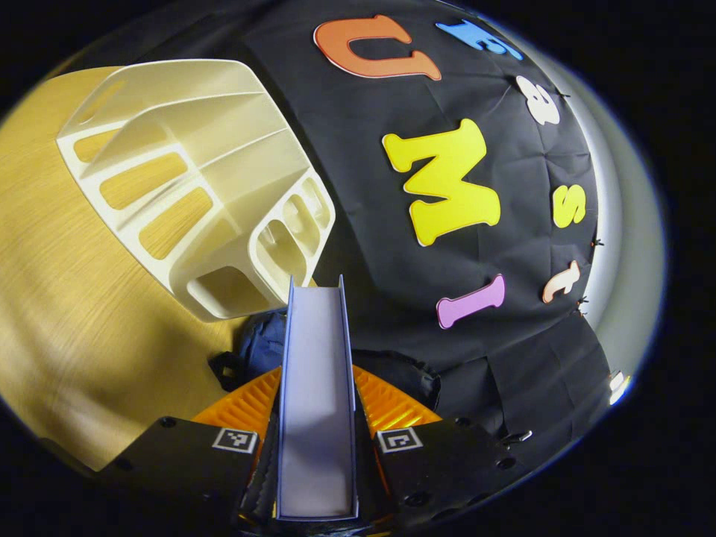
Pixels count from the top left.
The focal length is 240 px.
closer one? the cream bookshelf near (195, 179) / the pale blue book near (316, 439)
Answer: the pale blue book
Quick one: depth of the dark blue schoolbag near (262, 344)? A rough figure will do. Don't use digits.
Answer: twelve inches
Between the surface at (280, 184) and the surface at (406, 400), what's closest to the camera?
Answer: the surface at (406, 400)
